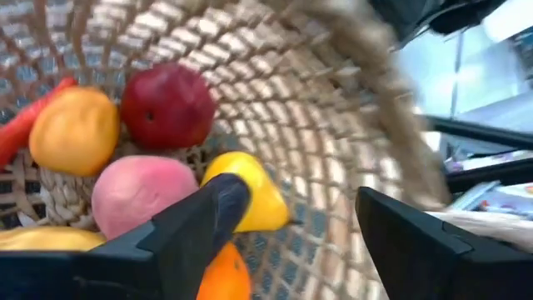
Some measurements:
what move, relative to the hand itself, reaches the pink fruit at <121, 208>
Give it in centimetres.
Left: 10.3 cm, down: 3.6 cm and forward: 4.9 cm.
